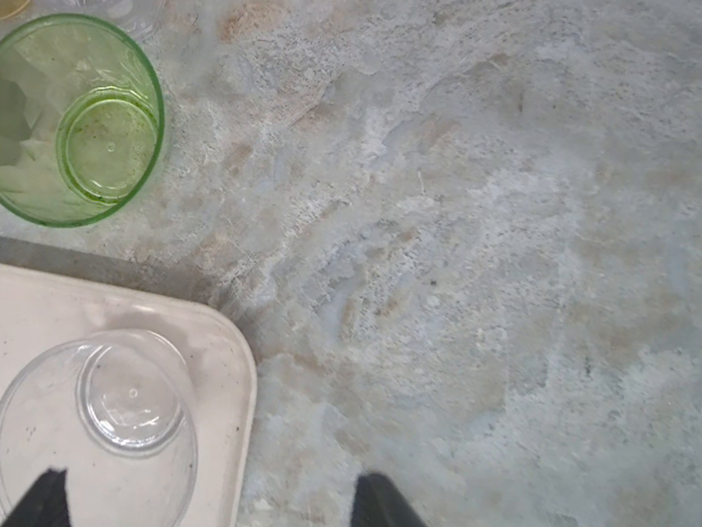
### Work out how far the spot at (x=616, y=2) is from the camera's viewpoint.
11.7 inches

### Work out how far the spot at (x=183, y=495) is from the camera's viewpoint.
10.4 inches

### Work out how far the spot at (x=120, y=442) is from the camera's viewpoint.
10.2 inches

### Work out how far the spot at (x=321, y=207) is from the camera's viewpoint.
10.9 inches

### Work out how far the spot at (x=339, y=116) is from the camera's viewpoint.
10.8 inches

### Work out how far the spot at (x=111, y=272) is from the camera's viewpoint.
10.2 inches

